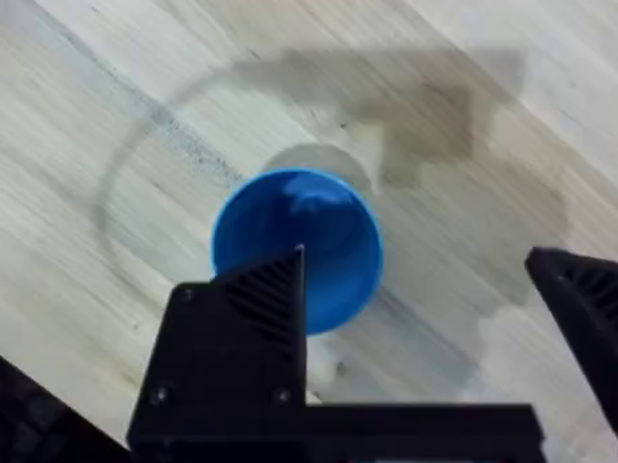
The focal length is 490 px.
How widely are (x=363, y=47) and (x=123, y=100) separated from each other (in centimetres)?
15.7

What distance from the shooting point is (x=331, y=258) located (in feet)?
0.995

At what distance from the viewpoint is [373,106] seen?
30.5 centimetres

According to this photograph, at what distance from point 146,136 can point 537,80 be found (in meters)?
0.247

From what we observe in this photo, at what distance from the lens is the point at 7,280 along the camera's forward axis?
13.54 inches

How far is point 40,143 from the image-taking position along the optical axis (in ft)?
1.068

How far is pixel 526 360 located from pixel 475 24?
216 millimetres

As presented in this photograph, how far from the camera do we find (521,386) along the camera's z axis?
0.324 meters

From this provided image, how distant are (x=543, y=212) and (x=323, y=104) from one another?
154 mm

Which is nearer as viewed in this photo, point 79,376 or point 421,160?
point 421,160

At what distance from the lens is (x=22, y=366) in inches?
13.79

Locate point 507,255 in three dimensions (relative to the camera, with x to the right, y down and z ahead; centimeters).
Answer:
(12.7, 1.5, 31.2)

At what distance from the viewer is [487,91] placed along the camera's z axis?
298mm

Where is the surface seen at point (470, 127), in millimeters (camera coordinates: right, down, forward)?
(100, -64, 302)

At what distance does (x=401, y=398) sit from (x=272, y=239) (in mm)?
141

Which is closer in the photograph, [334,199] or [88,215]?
[334,199]

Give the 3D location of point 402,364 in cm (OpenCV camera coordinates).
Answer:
(6.3, 9.0, 32.9)

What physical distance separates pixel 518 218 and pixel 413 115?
0.093m

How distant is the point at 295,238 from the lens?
12.23 inches

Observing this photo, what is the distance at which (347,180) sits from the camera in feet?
1.023

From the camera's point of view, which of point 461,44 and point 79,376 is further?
point 79,376
